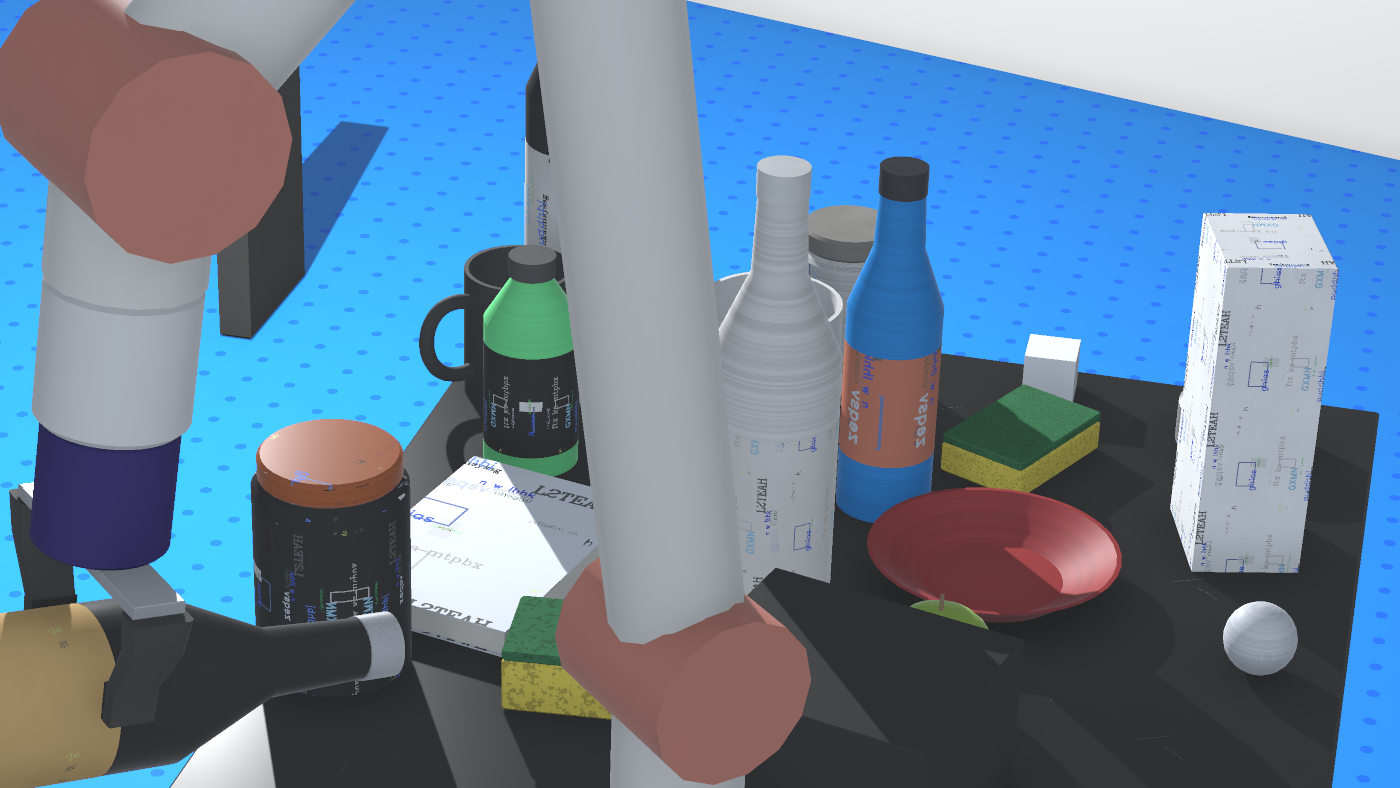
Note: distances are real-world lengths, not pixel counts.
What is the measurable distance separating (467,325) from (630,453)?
0.667 metres

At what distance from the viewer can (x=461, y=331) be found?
3.894 metres

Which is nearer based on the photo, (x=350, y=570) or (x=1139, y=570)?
(x=350, y=570)

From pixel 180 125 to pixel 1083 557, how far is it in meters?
0.863

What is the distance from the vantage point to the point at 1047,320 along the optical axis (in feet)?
13.035

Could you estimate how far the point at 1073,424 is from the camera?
211.1 centimetres

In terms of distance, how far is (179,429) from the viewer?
1354 millimetres

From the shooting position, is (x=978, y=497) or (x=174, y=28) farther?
(x=978, y=497)

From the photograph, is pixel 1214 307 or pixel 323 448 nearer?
pixel 323 448

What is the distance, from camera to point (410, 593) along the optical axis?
6.079ft

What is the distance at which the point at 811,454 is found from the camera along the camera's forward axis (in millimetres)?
1826

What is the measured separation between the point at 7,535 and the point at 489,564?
1.601 metres

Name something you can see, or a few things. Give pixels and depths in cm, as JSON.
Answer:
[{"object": "jar", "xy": [332, 532], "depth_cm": 178.6}, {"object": "sponge", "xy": [1020, 440], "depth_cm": 208.9}]

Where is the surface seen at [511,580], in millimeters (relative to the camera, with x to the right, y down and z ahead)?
(-112, 111, 1931)

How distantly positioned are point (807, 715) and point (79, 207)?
0.544 metres

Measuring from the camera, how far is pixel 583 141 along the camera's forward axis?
1.419 metres

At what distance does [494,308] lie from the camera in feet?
6.722

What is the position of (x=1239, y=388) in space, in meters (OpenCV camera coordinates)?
(0.322, -0.003, 1.943)
